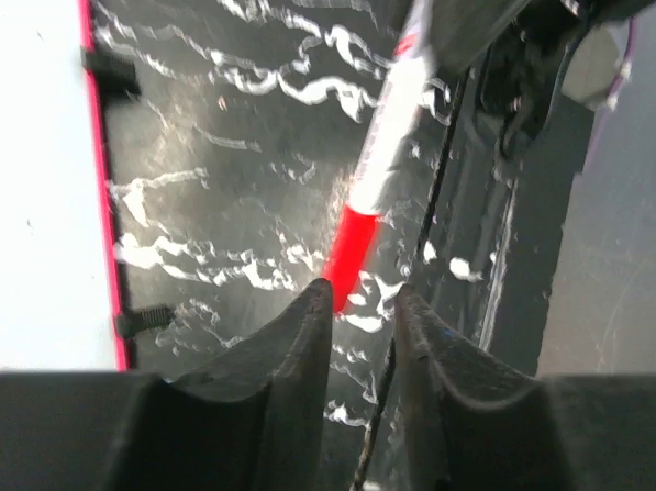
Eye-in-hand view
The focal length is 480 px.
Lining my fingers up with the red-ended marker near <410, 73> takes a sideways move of 1.3 centimeters to the right.
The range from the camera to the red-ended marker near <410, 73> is 11.6 centimeters.
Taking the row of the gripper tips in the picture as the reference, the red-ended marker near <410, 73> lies above it.
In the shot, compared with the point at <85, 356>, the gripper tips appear higher.
